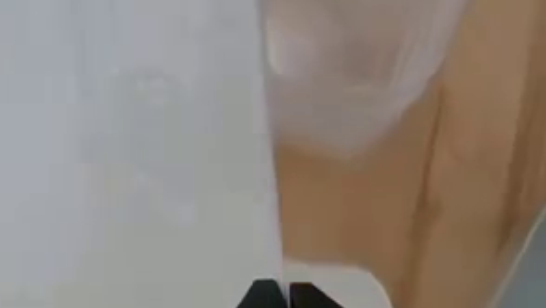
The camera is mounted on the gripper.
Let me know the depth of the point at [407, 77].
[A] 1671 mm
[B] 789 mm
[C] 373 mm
[C] 373 mm

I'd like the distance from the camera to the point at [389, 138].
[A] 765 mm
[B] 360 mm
[B] 360 mm

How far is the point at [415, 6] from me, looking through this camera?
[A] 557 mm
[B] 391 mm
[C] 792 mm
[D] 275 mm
[B] 391 mm

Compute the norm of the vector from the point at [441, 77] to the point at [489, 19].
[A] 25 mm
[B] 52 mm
[B] 52 mm

